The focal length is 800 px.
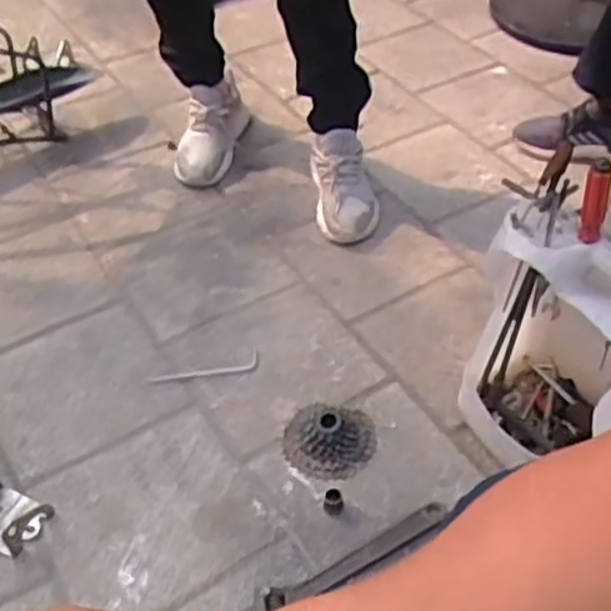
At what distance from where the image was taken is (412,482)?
101.0 centimetres

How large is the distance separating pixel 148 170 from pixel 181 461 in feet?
2.61

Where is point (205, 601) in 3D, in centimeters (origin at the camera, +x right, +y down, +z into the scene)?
(-10.9, 32.7, 91.3)

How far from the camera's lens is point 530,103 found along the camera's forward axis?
2.27m

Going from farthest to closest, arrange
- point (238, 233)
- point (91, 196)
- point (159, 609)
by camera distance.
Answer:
point (91, 196), point (238, 233), point (159, 609)

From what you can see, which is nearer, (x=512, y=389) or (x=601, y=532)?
(x=601, y=532)

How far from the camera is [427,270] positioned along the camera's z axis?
137.0cm

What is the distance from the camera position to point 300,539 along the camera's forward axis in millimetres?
970

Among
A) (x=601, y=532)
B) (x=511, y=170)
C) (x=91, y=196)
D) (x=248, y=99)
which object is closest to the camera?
(x=601, y=532)

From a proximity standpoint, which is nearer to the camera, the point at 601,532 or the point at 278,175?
the point at 601,532

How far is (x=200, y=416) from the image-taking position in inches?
43.95

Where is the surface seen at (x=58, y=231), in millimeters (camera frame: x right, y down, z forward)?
(-444, -134, 1498)

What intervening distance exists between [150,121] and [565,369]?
3.613 ft

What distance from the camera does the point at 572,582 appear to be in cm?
32.1

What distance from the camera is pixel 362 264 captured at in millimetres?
1372

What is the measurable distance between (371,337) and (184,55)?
0.85 metres

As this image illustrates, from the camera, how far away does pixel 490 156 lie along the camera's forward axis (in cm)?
183.2

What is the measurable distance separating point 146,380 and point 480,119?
1252mm

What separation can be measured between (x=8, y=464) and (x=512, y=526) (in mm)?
892

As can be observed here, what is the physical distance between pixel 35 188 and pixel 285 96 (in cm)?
66.9

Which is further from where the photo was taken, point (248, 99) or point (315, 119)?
point (248, 99)

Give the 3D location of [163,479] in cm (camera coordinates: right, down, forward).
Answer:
(-17.8, 21.9, 104.3)

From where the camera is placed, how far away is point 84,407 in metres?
1.15
